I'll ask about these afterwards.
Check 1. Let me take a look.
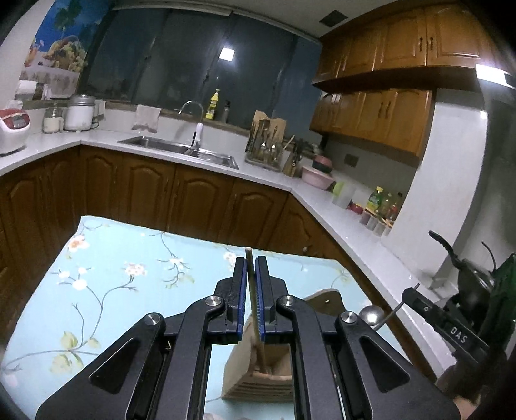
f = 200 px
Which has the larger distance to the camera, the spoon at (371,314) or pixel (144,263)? Pixel (144,263)
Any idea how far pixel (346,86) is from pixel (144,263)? 164.2 centimetres
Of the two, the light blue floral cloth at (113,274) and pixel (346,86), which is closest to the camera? The light blue floral cloth at (113,274)
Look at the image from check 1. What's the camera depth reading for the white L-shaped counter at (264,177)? 124.1 centimetres
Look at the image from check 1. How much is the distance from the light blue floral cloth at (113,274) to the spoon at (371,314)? 42.3 centimetres
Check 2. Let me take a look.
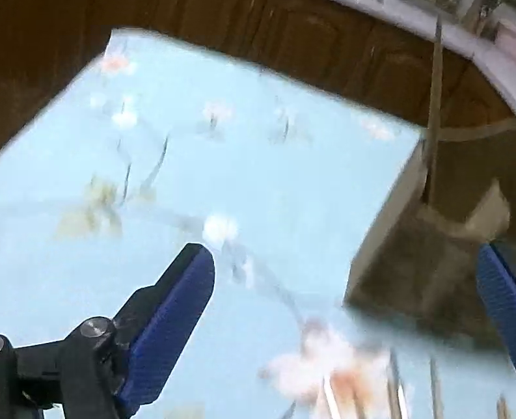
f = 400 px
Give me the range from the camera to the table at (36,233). 28.5 centimetres
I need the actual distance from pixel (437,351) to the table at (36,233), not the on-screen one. 34.1 centimetres
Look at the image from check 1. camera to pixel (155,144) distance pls 129.0 centimetres
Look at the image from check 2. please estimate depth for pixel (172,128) 43.2 centimetres
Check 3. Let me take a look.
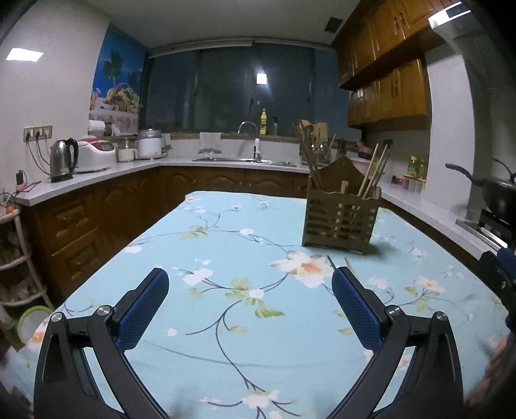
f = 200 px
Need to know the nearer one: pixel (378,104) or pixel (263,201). Pixel (263,201)
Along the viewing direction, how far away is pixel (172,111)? 198.7 centimetres
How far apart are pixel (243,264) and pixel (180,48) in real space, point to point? 259.9 centimetres
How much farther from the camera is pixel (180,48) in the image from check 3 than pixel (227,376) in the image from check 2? 143.4 centimetres
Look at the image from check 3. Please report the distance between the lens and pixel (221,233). 41.4 centimetres
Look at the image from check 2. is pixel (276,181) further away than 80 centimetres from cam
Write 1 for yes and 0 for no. 0
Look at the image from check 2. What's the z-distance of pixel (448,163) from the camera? 28.2 centimetres
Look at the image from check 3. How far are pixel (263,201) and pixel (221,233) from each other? 27.8 centimetres
